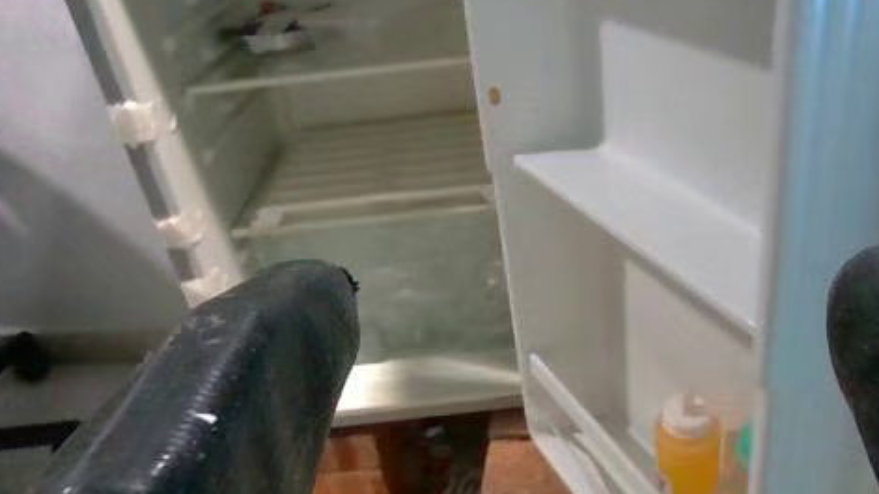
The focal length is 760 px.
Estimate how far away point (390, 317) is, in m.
0.944
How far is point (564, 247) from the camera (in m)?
0.702
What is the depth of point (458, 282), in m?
0.925
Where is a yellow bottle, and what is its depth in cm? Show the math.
Pixel: (685, 431)
Edge pixels: (658, 463), (719, 467)
Apparent size = √((719 − 658)² + (467 − 463)²) = 61 px
True size ≈ 4.7 cm
Depth = focal length × true size ÷ apparent size = 760 × 4.7 ÷ 61 = 58.6 cm
